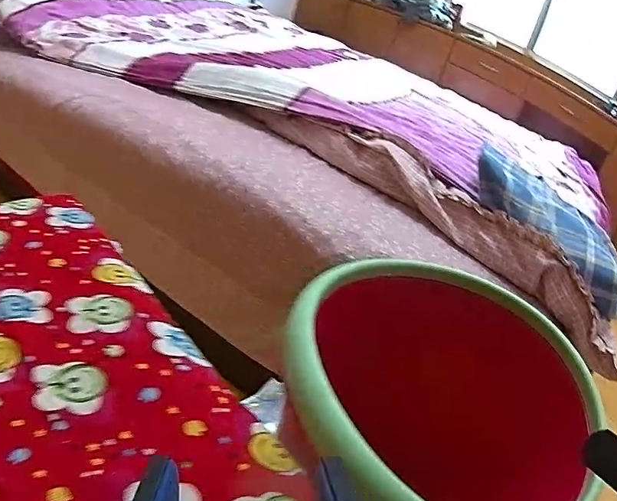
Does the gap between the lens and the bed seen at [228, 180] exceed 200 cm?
No.

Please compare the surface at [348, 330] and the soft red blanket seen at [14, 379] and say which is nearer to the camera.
The soft red blanket seen at [14, 379].

